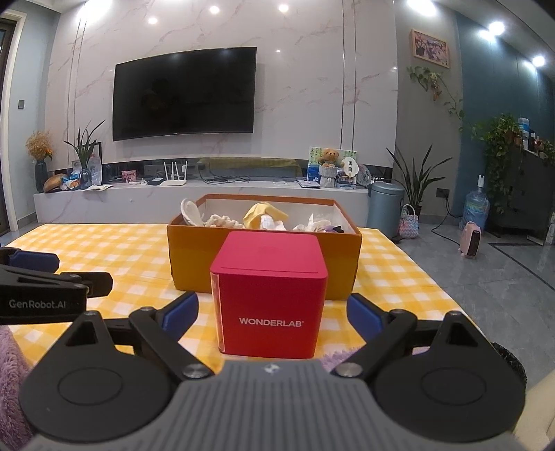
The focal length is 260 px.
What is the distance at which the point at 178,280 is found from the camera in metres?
0.399

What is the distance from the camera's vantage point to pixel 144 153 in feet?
6.319

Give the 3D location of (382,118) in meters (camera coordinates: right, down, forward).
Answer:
(0.885, -0.950, 1.855)

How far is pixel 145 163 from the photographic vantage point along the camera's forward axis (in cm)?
196.1

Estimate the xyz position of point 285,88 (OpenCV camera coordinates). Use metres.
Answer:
(0.086, -1.122, 1.777)

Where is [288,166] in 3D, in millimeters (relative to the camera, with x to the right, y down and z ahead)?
(110, -539, 2016)

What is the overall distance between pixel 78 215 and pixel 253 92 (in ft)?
5.954

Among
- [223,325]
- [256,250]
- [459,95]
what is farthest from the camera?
[459,95]

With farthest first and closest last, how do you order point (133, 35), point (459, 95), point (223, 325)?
point (459, 95) > point (133, 35) > point (223, 325)

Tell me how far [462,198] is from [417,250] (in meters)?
1.127

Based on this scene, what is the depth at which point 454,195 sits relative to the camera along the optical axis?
208.0 cm

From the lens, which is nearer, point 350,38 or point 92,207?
point 350,38

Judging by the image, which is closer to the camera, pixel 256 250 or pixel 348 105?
pixel 256 250

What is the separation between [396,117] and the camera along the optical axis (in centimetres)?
184.6

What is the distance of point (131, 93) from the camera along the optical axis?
5.387ft

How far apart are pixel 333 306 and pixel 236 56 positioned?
1.907m

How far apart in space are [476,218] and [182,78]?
2.814 m

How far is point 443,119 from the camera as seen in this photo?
1820 millimetres

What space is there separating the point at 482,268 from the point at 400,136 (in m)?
1.257

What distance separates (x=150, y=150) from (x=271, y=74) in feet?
3.822

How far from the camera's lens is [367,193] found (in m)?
1.809

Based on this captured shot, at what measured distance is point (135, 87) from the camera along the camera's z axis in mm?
1626
